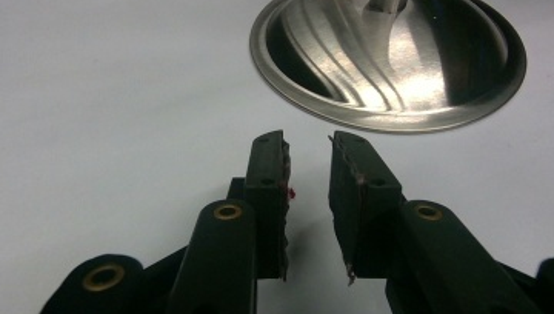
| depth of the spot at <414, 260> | 6 centimetres |
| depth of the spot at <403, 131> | 15 centimetres |
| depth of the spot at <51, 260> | 12 centimetres |
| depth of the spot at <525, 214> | 12 centimetres |
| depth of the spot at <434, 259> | 6 centimetres |
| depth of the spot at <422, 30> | 18 centimetres |
